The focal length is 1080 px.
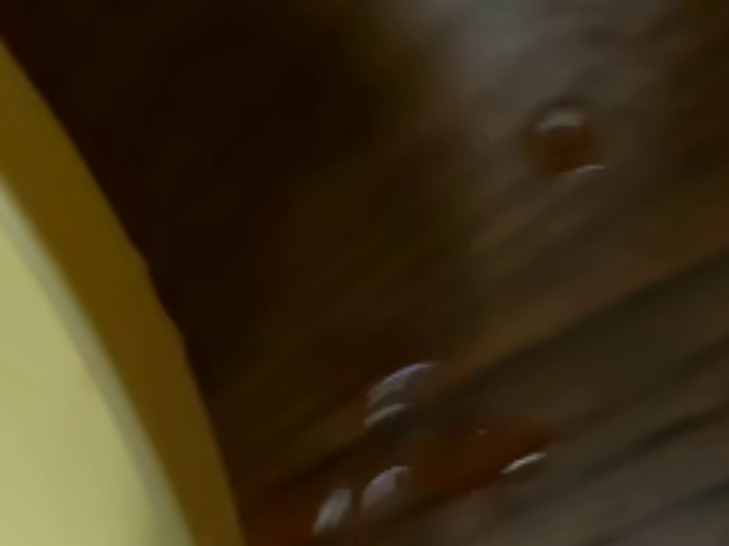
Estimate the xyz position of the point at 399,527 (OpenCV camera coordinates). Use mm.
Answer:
(4, 34, 146)

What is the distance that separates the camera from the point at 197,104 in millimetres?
132

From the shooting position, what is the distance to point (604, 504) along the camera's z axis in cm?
13.9

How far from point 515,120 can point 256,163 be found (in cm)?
3.2

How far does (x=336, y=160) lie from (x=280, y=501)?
0.05 m

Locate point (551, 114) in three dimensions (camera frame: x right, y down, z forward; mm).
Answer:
(21, -18, 125)

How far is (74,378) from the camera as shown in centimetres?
9.8

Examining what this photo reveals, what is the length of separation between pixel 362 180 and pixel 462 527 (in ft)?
0.16

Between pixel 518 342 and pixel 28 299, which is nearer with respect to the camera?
pixel 28 299

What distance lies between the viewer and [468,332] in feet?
0.44

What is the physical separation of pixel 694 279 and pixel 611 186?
14mm

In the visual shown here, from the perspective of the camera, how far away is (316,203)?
13.3 centimetres

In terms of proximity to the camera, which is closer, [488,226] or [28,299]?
[28,299]

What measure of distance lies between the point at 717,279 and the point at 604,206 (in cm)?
1.5

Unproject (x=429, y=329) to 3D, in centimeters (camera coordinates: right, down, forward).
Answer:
(0.8, 0.7, 13.5)

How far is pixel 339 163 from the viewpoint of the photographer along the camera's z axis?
0.13 meters

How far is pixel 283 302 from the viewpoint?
139 millimetres

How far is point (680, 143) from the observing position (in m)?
0.12

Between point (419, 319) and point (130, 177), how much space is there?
41 millimetres

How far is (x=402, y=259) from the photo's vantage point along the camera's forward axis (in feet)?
0.44
